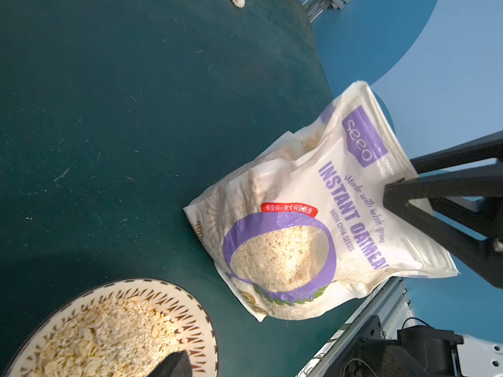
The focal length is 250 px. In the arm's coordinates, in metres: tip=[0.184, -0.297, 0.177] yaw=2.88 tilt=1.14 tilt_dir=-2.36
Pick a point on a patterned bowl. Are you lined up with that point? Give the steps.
Patterned bowl: at (173, 301)
Where the gripper would land if lowered vertically: (152, 342)
Gap right in the image ≈ 0.007 m
Gap up in the image ≈ 0.026 m
Image right, in the arm's axes = (cos(yaw), sin(yaw)) = (cos(2.88), sin(2.88)) = (-0.966, 0.259)
Image up, in the arm's axes = (-sin(yaw), cos(yaw)) = (-0.259, -0.966)
Move = gap right · image right + gap up · image up = 0.007 · (-0.966, 0.259) + 0.026 · (-0.259, -0.966) = (-0.013, -0.023) m
Target = tip + move = (0.184, -0.297) + (-0.013, -0.023) = (0.171, -0.320) m
Distance to move = √((-0.013)² + (-0.023)²) = 0.026 m
Lined up (within 0.02 m)? 0.026 ≥ 0.02, so no
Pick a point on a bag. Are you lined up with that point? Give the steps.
Bag: at (303, 240)
Where the gripper would land if lowered vertically: (152, 342)
Gap right in the image ≈ 0.058 m
Gap up in the image ≈ 0.062 m
Image right, in the arm's axes = (cos(yaw), sin(yaw)) = (cos(2.88), sin(2.88)) = (-0.966, 0.259)
Image up, in the arm's axes = (-sin(yaw), cos(yaw)) = (-0.259, -0.966)
Move = gap right · image right + gap up · image up = 0.058 · (-0.966, 0.259) + 0.062 · (-0.259, -0.966) = (-0.072, -0.045) m
Target = tip + move = (0.184, -0.297) + (-0.072, -0.045) = (0.112, -0.342) m
Distance to move = √((-0.072)² + (-0.045)²) = 0.085 m
Lined up (within 0.02 m)? 0.085 ≥ 0.02, so no
